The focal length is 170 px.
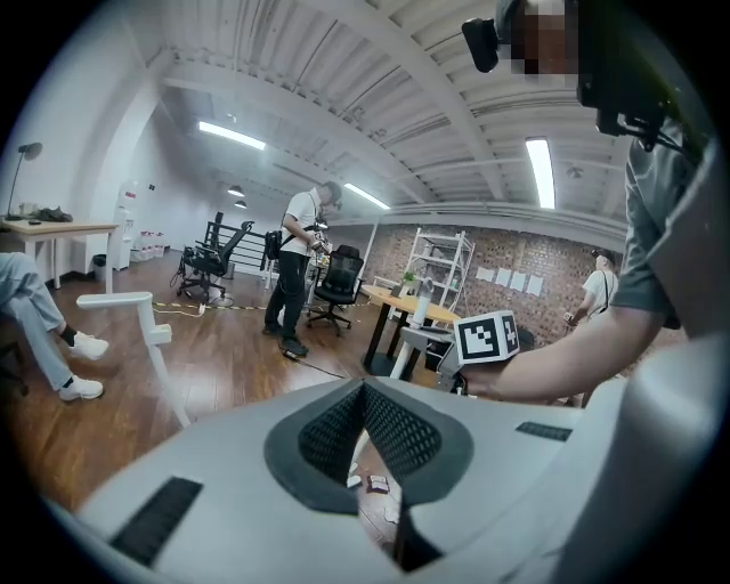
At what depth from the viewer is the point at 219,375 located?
920mm

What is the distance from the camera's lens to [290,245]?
144.6 centimetres

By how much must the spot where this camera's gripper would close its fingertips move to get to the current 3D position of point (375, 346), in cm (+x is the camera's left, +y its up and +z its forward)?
(-9.2, -54.6, 157.8)

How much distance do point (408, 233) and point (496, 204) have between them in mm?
2513

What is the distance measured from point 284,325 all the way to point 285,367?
0.465 meters

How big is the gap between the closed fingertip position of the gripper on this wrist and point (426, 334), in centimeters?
20.5

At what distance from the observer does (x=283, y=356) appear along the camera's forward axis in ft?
4.716

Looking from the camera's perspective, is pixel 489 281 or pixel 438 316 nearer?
pixel 438 316

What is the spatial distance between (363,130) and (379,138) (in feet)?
1.012

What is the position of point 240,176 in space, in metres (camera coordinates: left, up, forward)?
(4.377, 3.868, 4.590)

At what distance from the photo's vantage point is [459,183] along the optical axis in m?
2.972

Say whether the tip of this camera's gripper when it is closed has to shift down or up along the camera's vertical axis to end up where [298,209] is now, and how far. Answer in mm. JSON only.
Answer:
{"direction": "up", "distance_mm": 727}

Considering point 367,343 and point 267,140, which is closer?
point 367,343

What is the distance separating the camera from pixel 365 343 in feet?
7.337

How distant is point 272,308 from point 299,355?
0.599m

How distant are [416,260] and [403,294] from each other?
2.585m

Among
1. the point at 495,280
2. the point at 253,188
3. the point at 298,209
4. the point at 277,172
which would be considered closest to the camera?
the point at 298,209

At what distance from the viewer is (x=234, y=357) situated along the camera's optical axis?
116.3cm

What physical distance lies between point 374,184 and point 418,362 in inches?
171.93

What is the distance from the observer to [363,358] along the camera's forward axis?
1843mm

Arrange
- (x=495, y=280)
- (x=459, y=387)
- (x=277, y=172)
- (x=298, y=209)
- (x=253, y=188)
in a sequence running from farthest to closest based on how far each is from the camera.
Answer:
(x=253, y=188), (x=277, y=172), (x=495, y=280), (x=298, y=209), (x=459, y=387)

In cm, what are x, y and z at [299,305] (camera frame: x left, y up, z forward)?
(65.4, -17.7, 162.5)

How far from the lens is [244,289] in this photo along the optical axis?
278.0 cm

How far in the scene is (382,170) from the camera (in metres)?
2.864

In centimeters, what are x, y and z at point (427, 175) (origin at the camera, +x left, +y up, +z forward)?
(-128.0, 234.9, 312.7)

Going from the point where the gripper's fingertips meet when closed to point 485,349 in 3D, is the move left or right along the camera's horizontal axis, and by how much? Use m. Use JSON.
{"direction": "right", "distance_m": 0.155}

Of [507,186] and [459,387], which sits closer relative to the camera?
[459,387]
